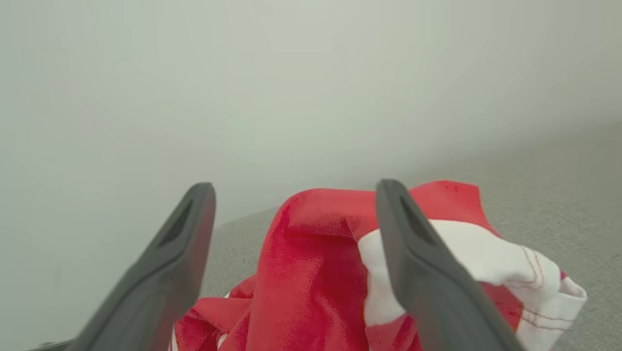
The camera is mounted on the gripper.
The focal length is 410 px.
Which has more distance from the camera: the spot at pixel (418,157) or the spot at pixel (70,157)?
spot at pixel (418,157)
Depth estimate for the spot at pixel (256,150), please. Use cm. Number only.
67.9
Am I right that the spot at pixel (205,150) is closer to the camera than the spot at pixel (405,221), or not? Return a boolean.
False
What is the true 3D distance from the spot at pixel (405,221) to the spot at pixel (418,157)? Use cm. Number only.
71.6
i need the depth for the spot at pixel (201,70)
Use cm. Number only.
59.8
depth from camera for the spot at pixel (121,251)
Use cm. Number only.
67.8
